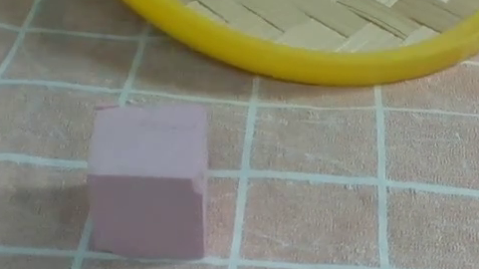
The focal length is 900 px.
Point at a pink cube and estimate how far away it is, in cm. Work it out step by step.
Pixel: (149, 144)
Opposite edges: (147, 107), (147, 257)
Size in pixels = 257 − 107 = 150 px
Physical size ≈ 4.7 cm
Depth = focal length × physical size ÷ size in pixels = 900 × 4.7 ÷ 150 = 28.2 cm
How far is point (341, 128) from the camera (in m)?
0.334
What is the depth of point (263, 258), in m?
0.284
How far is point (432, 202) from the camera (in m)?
0.308
